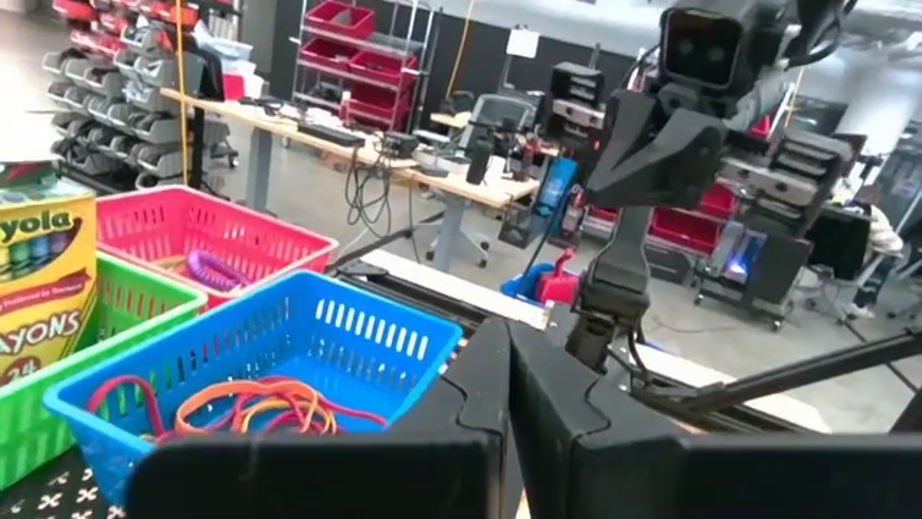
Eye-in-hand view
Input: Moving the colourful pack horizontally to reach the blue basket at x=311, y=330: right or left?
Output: Right
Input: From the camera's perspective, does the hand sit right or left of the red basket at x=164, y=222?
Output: Right
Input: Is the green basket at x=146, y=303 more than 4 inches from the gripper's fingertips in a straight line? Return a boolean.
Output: True
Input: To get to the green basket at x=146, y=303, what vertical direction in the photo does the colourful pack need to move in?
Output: Down
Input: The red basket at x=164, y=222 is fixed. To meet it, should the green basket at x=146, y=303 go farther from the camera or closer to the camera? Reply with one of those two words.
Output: Farther
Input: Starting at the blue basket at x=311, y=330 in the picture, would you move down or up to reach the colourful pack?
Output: Up
